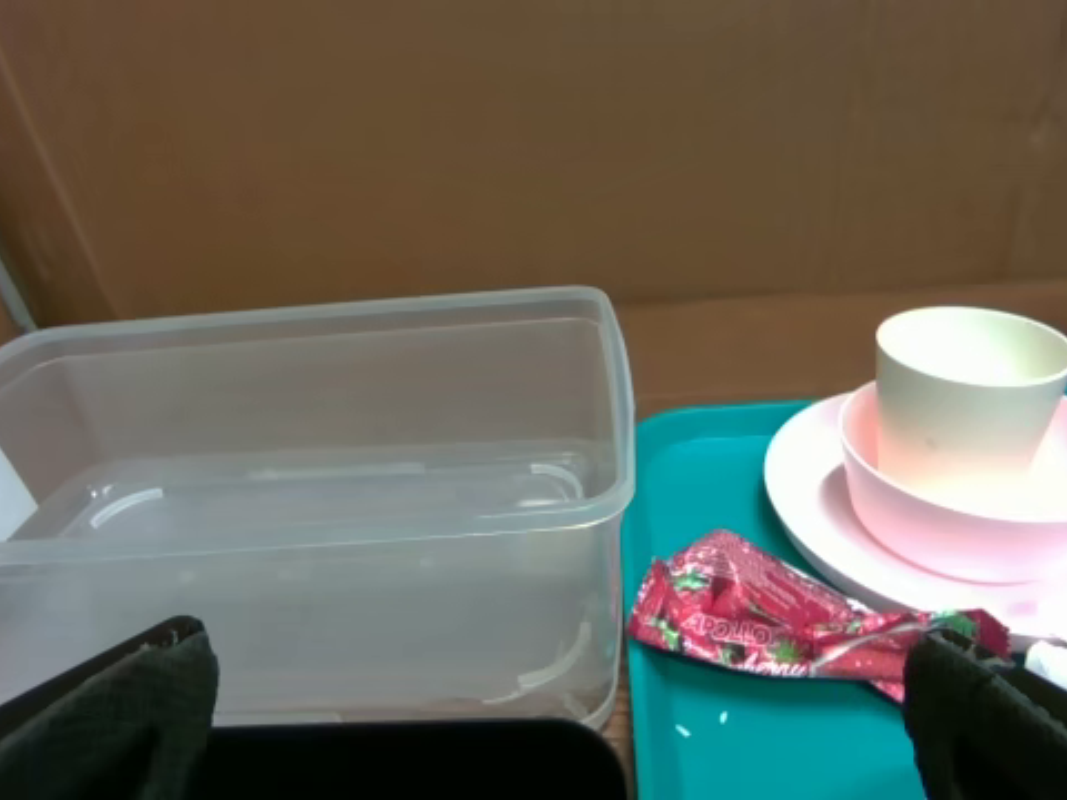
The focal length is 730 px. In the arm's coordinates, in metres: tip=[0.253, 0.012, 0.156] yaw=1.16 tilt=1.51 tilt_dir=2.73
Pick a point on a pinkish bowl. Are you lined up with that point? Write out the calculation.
Pinkish bowl: at (990, 481)
Where the gripper would land if lowered straight down: below the image
Offset right in the image ≈ 0.173 m
Offset up in the image ≈ 0.179 m
Image right, in the arm's axes = (cos(yaw), sin(yaw)) = (cos(1.16), sin(1.16)) = (0.399, 0.917)
Image up, in the arm's axes = (-sin(yaw), cos(yaw)) = (-0.917, 0.399)
Move = offset right × image right + offset up × image up = 0.173 × (0.399, 0.917) + 0.179 × (-0.917, 0.399) = (-0.095, 0.230) m
New position = tip + move = (0.253, 0.012) + (-0.095, 0.230) = (0.158, 0.242) m
Length of the move = √((-0.095)² + 0.230²) = 0.249 m
Lined up (within 0.02 m)? 0.249 ≥ 0.02, so no
